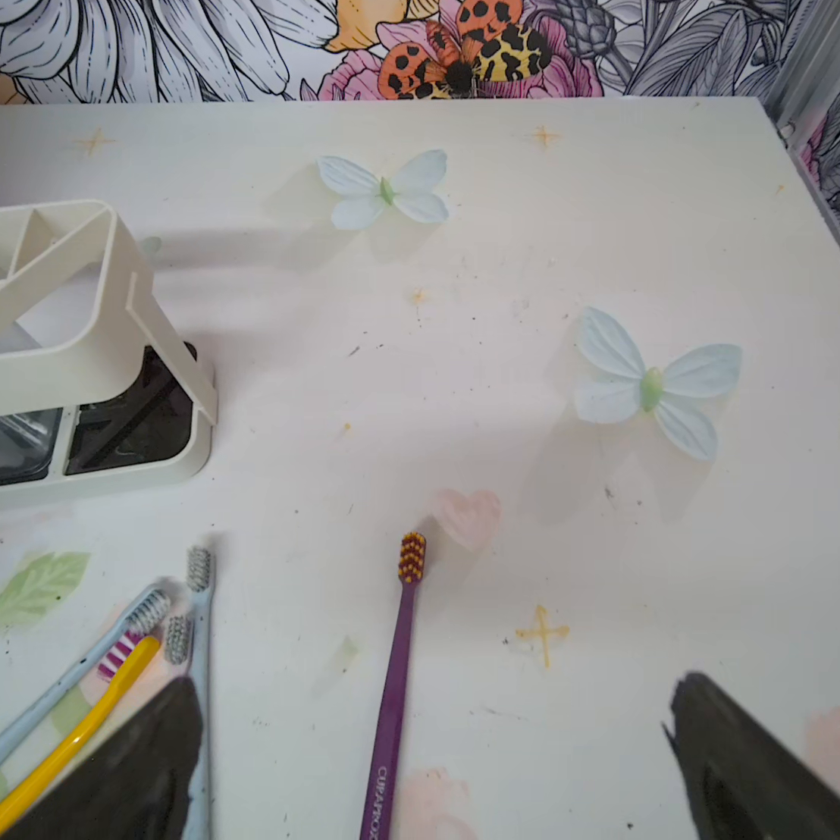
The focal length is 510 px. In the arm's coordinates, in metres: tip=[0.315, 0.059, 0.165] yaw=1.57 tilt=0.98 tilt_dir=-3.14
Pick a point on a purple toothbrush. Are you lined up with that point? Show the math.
Purple toothbrush: pixel (398, 679)
Spot straight below the gripper: (439, 708)
Error right in the picture ~ -0.020 m
Error up in the picture ~ 0.011 m
Picture right, in the arm's axes = (cos(yaw), sin(yaw)) = (cos(1.57), sin(1.57)) = (0.001, 1.000)
Picture up, in the arm's axes = (-sin(yaw), cos(yaw)) = (-1.000, 0.001)
Move = error right * picture right + error up * picture up = -0.020 * (0.001, 1.000) + 0.011 * (-1.000, 0.001) = (-0.011, -0.020) m
Goal = tip + move = (0.315, 0.059) + (-0.011, -0.020) = (0.304, 0.039) m
Distance to move = sqrt((-0.011)**2 + (-0.020)**2) = 0.023 m
Lined up (within 0.02 m)? 0.023 >= 0.02, so no
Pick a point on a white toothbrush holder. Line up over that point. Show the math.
White toothbrush holder: pixel (36, 371)
Spot straight below the gripper: (439, 708)
Error right in the picture ~ -0.157 m
Error up in the picture ~ 0.103 m
Picture right, in the arm's axes = (cos(yaw), sin(yaw)) = (cos(1.57), sin(1.57)) = (0.001, 1.000)
Picture up, in the arm's axes = (-sin(yaw), cos(yaw)) = (-1.000, 0.001)
Move = error right * picture right + error up * picture up = -0.157 * (0.001, 1.000) + 0.103 * (-1.000, 0.001) = (-0.103, -0.157) m
Goal = tip + move = (0.315, 0.059) + (-0.103, -0.157) = (0.212, -0.098) m
Distance to move = sqrt((-0.103)**2 + (-0.157)**2) = 0.188 m
Lined up to begin with (within 0.02 m)? 0.188 >= 0.02, so no
